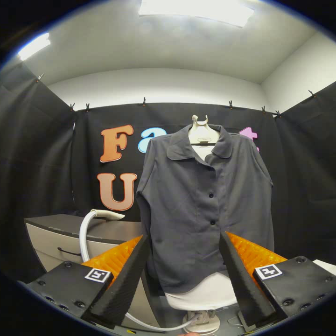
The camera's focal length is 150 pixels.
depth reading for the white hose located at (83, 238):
15.9 inches
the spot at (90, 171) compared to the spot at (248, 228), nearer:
the spot at (248, 228)
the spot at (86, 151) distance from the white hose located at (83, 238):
39.0 inches
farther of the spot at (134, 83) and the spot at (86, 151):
the spot at (134, 83)
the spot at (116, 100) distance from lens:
71.6 inches
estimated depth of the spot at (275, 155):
43.9 inches
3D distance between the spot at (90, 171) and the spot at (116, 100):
49.7 inches
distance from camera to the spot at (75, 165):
45.1 inches
